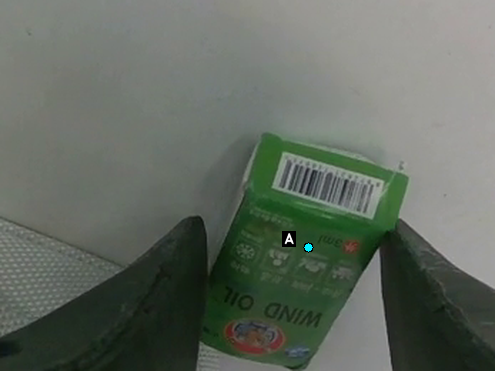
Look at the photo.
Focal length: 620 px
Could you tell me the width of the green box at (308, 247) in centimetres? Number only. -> 3.2
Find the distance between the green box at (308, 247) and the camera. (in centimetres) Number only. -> 13.6
